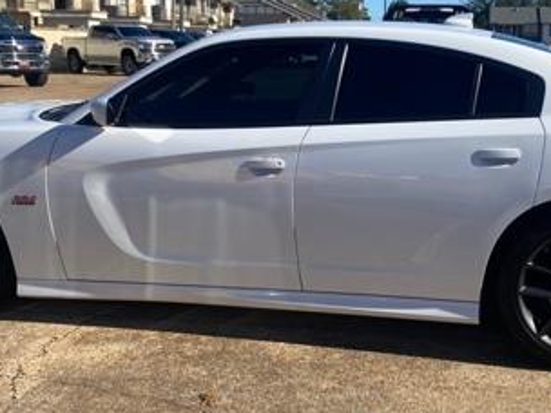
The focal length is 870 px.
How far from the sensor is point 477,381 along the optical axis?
3844 millimetres

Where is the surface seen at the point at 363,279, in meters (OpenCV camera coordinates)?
(0.41, 0.34, 4.00)

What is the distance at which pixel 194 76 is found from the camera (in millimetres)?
4275

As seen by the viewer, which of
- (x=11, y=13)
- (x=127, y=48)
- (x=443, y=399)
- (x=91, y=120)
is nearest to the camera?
(x=443, y=399)

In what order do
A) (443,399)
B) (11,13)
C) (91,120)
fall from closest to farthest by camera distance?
(443,399), (91,120), (11,13)

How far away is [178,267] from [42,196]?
763 mm

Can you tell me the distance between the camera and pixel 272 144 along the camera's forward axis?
13.2ft

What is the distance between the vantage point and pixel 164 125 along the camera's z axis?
424cm

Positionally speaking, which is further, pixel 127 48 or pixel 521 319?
pixel 127 48

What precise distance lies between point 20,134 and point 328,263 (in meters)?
1.69

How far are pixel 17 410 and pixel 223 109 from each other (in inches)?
64.6

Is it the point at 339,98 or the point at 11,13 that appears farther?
the point at 11,13

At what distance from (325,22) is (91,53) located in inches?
1159

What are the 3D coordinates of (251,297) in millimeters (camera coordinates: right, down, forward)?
(-115, 437, 4172)

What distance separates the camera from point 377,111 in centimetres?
400

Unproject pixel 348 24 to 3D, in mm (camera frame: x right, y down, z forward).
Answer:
(363, -895, 4311)

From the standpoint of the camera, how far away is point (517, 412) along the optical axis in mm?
3550

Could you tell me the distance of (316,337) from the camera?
4356 mm

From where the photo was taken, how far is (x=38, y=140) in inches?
172

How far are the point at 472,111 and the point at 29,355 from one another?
2344 millimetres

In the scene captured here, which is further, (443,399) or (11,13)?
(11,13)

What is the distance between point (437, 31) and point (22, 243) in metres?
2.29

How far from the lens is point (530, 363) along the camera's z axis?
402 cm
